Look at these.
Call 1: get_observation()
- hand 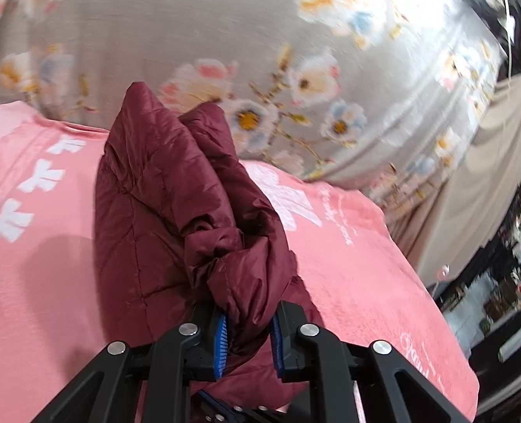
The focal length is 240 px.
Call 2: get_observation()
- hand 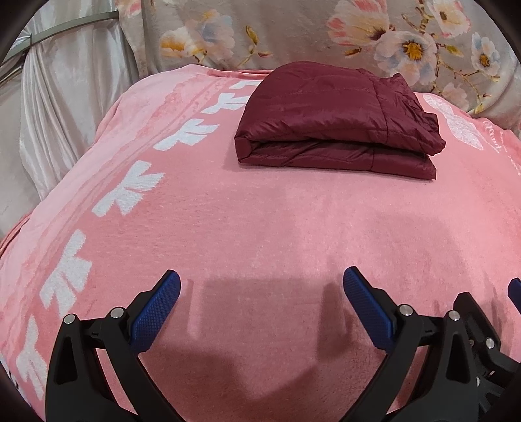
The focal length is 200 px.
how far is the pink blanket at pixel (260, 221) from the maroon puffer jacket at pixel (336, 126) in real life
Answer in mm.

Roughly 114mm.

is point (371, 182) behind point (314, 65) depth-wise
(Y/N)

N.

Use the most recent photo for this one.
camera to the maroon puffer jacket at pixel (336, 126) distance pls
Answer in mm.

Roughly 168mm.

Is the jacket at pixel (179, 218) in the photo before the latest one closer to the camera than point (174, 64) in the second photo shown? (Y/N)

Y.

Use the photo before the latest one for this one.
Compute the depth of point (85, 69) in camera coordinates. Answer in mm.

Roughly 391mm.

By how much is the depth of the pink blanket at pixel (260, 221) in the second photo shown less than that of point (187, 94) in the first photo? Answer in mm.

363mm.

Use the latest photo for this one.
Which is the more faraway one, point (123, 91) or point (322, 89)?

Point (123, 91).

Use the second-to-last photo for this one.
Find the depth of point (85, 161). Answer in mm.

Roughly 441mm.

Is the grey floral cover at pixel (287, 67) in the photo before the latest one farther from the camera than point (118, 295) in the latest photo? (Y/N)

Y.

